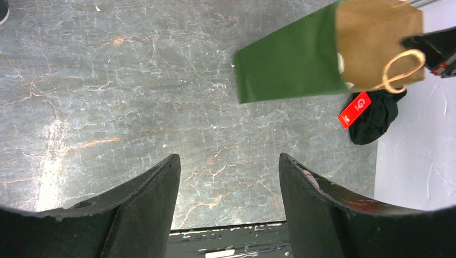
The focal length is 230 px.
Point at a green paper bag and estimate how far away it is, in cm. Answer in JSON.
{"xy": [285, 65], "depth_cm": 37.4}
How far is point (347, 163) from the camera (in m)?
0.718
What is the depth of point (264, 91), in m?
0.435
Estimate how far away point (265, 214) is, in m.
0.561
